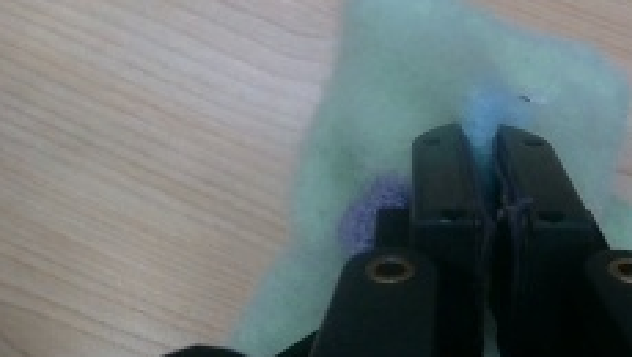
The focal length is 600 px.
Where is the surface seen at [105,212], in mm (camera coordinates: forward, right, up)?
(208, -67, -11)

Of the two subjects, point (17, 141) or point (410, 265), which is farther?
point (17, 141)

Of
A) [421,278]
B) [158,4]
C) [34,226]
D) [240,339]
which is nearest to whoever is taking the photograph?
[421,278]

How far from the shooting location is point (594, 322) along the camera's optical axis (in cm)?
6.3

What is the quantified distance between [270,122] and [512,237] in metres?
0.147

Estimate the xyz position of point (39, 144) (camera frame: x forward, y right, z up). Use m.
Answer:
(0.220, -0.092, 0.012)

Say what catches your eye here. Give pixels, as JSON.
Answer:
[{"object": "light green mitten", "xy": [441, 56]}]

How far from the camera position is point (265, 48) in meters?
0.224

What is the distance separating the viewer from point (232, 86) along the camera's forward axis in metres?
0.220

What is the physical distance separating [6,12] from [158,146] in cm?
8.4

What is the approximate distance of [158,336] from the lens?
19.2 cm

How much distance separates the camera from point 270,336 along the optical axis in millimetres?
177

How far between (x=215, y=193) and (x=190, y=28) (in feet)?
0.219

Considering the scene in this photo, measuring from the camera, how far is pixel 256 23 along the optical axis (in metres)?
0.229

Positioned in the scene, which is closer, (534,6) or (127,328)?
(127,328)

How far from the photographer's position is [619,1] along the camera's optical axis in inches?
8.50

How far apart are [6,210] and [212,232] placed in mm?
67

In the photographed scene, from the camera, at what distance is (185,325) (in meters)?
0.192
